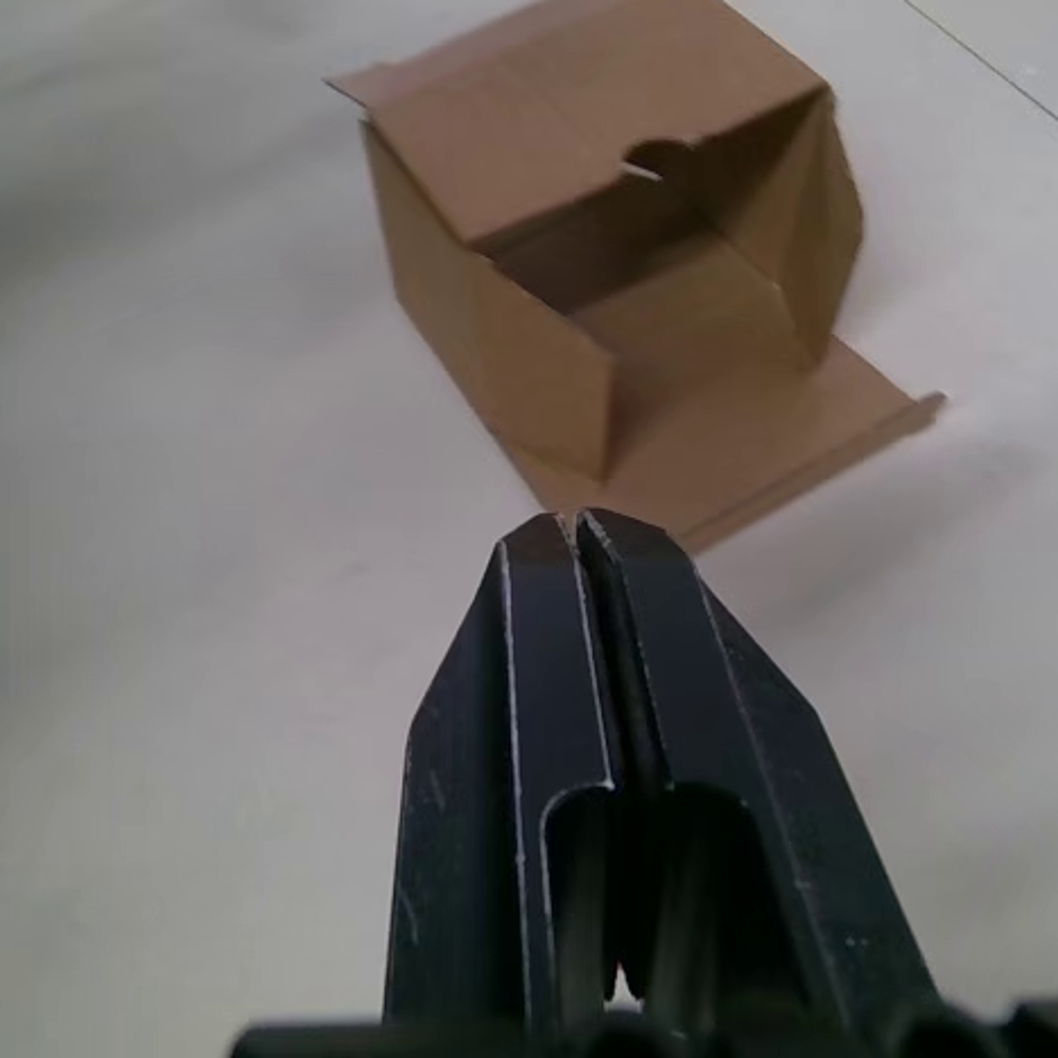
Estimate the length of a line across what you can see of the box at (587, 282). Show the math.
Physical size: about 12.1 cm
Edge pixels: (436, 349), (847, 167)
Size in pixels = sqrt((847 - 436)^2 + (349 - 167)^2) = 449 px
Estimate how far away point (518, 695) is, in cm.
6.4
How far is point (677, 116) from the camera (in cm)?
21.6
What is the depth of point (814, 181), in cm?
22.8
